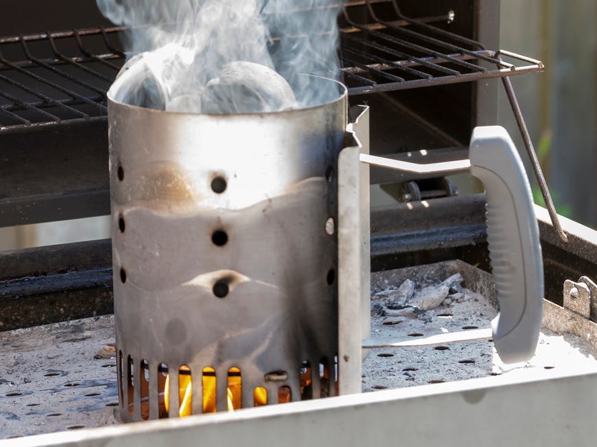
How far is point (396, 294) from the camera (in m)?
3.074
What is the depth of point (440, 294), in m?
3.067
